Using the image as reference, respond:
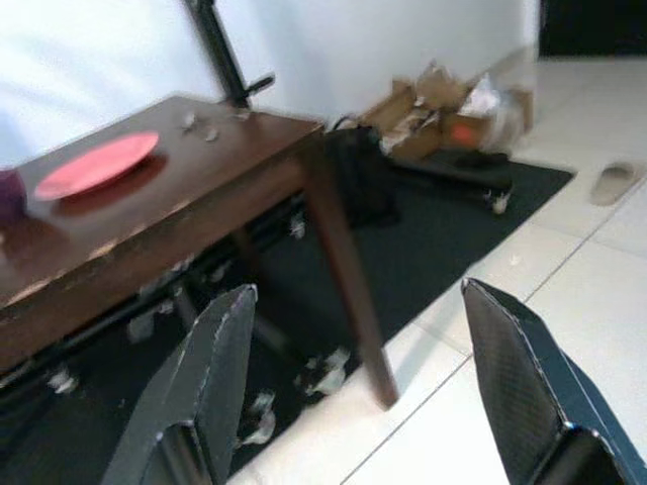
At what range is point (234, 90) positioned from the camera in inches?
39.84

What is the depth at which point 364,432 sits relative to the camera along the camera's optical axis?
81.6cm

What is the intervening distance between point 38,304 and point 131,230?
0.358 feet

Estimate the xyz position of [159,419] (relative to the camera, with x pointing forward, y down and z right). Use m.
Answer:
(0.067, 0.030, -0.028)

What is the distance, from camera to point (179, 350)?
81mm

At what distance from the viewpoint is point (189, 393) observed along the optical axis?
2.79 inches

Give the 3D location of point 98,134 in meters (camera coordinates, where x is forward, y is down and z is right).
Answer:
(0.808, -0.206, -0.458)

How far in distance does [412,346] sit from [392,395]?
5.82 inches

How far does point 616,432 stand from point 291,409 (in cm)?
91.5

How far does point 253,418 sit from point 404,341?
0.383 meters

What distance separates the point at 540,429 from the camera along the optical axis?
7.2cm

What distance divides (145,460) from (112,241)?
39.9 cm

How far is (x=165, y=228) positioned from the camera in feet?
1.409

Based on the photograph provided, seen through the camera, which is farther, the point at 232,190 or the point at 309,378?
the point at 309,378

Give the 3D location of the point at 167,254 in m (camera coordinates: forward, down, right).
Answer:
(0.446, 0.017, -0.176)

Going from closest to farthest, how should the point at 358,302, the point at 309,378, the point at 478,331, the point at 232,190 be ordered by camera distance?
the point at 478,331 < the point at 232,190 < the point at 358,302 < the point at 309,378

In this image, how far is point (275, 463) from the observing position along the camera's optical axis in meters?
0.817

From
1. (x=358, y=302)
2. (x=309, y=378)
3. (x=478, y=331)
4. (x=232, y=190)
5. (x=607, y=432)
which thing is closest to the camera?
(x=607, y=432)

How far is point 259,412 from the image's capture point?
894 millimetres

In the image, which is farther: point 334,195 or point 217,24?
point 217,24

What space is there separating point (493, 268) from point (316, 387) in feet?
1.784

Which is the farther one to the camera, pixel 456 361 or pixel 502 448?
pixel 456 361

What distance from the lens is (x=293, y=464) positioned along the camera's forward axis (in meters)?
0.805
